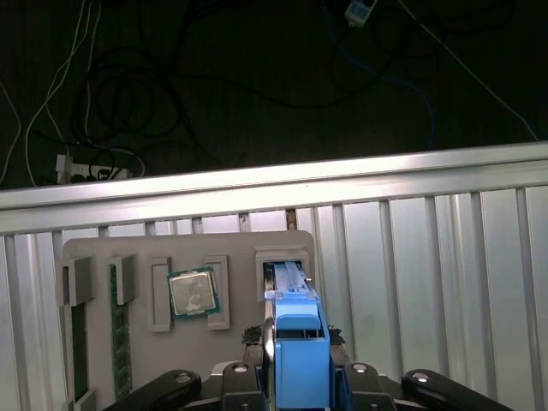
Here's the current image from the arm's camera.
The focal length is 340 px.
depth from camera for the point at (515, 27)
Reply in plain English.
Estimated at 1.100m.
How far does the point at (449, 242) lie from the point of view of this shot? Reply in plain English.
Approximately 0.287m.
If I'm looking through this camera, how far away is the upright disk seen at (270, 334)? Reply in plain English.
Roughly 0.138m.
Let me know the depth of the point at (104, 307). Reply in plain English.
The point at (104, 307) sits about 0.274m away.
